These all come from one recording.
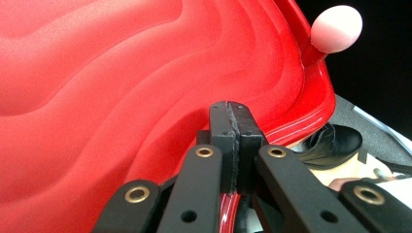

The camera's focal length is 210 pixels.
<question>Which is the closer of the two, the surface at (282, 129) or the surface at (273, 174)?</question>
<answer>The surface at (273, 174), by the look of it.</answer>
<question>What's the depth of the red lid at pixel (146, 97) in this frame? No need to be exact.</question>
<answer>I'd say 117 mm.</answer>
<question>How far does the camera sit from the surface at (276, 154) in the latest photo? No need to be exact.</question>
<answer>About 72 mm.</answer>
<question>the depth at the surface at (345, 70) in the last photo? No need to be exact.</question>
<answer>About 1231 mm from the camera.</answer>
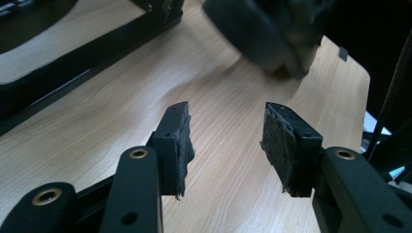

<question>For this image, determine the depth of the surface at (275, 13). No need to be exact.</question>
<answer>169 mm, roughly.</answer>
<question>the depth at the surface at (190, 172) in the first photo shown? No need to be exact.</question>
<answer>64 mm, roughly.</answer>
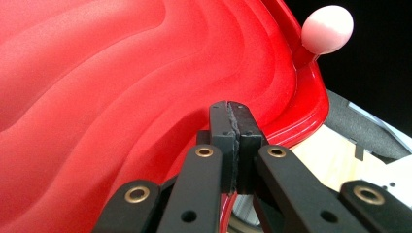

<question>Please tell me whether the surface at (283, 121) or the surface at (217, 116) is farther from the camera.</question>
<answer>It's the surface at (283, 121).</answer>
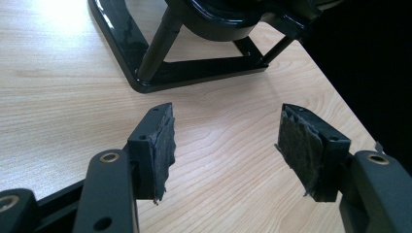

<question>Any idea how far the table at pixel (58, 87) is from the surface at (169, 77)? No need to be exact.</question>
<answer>102 mm</answer>
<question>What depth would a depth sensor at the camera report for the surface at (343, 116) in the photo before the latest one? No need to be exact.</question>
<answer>About 1495 mm from the camera.</answer>
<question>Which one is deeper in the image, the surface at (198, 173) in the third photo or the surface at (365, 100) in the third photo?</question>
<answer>the surface at (365, 100) in the third photo</answer>
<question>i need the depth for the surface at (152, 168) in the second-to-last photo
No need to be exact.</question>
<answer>Depth: 112 mm.</answer>
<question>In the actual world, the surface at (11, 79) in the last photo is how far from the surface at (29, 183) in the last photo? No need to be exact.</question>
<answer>I'd say 81 mm.</answer>
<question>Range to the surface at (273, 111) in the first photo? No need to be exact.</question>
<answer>Approximately 142 mm.</answer>
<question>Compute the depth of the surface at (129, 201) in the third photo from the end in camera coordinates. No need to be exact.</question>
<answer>I'd say 54 mm.</answer>
